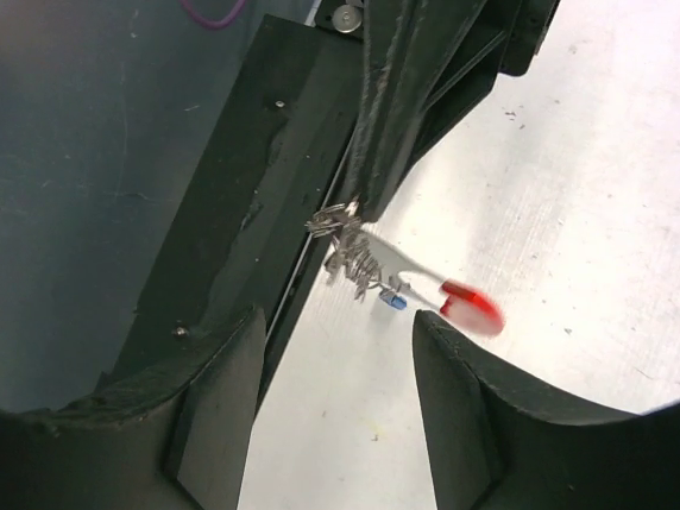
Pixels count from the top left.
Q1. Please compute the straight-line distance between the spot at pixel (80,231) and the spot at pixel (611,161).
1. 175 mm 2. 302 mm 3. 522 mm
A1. 3

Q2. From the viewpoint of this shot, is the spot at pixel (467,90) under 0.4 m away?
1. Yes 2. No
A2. 1

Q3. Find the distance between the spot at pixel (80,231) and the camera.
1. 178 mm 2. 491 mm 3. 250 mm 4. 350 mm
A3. 2

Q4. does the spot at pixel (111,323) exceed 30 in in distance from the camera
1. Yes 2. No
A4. 2

